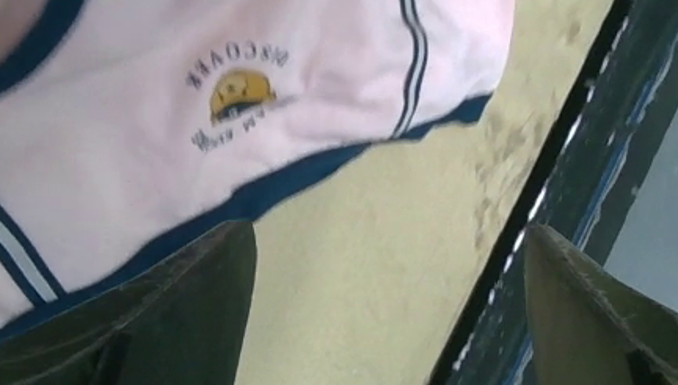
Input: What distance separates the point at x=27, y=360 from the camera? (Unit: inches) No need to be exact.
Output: 3 inches
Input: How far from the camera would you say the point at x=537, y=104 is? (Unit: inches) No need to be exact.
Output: 13 inches
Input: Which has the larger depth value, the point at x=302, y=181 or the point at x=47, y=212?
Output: the point at x=302, y=181
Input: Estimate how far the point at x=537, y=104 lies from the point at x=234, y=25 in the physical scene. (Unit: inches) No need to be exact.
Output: 7 inches
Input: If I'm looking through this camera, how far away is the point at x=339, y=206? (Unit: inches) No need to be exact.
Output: 11 inches
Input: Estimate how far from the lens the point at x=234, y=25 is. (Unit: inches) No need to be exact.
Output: 8 inches
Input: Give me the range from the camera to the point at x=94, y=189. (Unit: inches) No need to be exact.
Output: 8 inches
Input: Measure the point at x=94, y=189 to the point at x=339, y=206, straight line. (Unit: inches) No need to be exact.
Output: 4 inches
